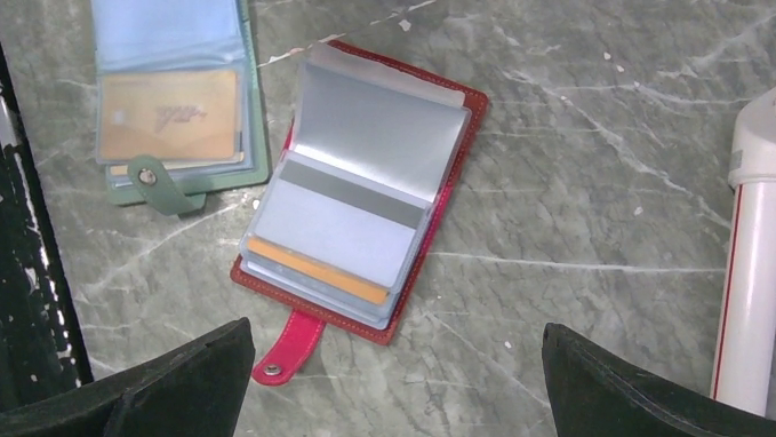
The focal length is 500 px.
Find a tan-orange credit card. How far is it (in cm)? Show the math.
Pixel: (170, 111)
Edge pixels: (100, 117), (237, 115)
Span in the image = √((237 - 100)² + (117 - 115)²) = 137 px
Actual span ≈ 8.7 cm
Depth = focal length × actual span / span in the image = 500 × 8.7 / 137 = 31.8 cm
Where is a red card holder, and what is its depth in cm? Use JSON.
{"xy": [312, 317], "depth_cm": 29.6}
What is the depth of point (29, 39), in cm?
32.3
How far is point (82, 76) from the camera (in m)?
0.32
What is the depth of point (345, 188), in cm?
28.4
